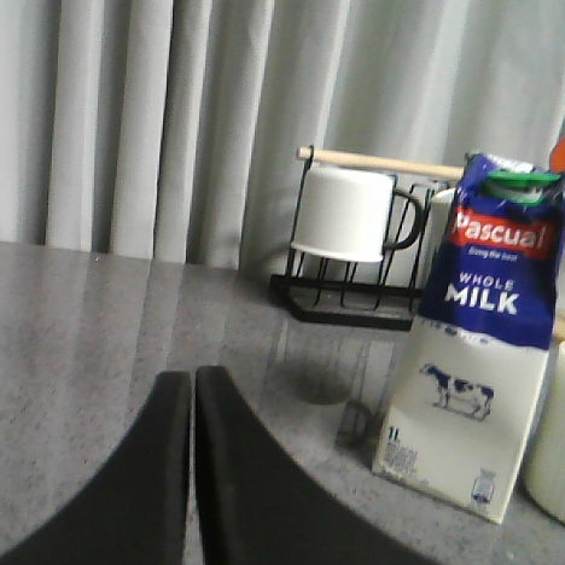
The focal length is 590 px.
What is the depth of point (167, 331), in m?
0.551
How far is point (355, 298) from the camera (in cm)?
70.6
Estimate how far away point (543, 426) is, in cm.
36.5
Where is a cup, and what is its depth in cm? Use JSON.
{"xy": [343, 210], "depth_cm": 59.3}
